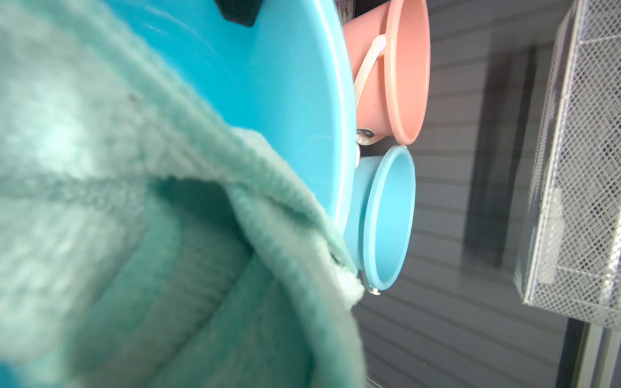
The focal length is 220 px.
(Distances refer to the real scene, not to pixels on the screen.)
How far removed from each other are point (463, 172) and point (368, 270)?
33.4cm

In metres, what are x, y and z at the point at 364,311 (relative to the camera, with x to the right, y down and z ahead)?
(0.173, 0.312, 0.604)

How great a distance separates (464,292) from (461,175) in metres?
0.231

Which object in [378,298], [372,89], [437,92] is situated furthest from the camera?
[378,298]

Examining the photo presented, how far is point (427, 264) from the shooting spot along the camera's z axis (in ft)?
1.666

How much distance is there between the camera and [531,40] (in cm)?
40.2

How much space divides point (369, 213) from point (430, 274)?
32.6cm

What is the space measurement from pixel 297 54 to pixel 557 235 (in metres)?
0.418

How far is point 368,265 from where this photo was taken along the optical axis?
0.295m

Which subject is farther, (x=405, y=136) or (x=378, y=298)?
(x=378, y=298)

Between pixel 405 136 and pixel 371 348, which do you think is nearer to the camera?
pixel 405 136

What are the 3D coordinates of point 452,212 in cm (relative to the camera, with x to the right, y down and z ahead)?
(33.1, 4.5, 47.7)

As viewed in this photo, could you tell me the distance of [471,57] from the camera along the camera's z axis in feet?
1.503

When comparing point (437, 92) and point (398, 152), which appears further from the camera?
point (437, 92)

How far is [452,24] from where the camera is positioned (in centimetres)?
47.8

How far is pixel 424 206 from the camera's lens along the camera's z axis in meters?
0.512

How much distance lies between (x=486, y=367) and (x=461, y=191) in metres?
0.335

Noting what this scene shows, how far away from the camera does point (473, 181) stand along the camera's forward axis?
17.88 inches

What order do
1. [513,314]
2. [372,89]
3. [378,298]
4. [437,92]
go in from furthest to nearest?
[378,298] > [437,92] > [513,314] > [372,89]

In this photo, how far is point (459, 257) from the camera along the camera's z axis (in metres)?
0.468

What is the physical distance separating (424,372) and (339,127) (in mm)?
645

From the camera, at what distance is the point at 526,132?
1.330 ft

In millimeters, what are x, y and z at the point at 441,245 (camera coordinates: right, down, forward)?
(315, 115, 490)
